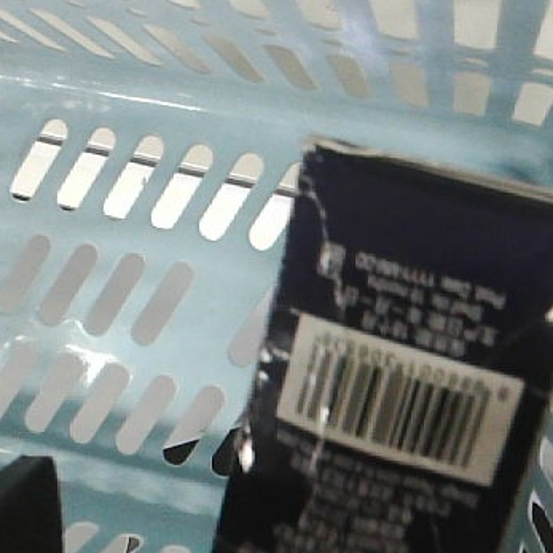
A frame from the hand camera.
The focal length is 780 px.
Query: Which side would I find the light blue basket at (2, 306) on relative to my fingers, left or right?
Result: left
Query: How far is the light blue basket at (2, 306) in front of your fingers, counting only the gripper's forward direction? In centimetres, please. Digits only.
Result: 17.3
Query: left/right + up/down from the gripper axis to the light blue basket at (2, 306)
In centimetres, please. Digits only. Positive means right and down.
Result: [-11.3, 3.2]
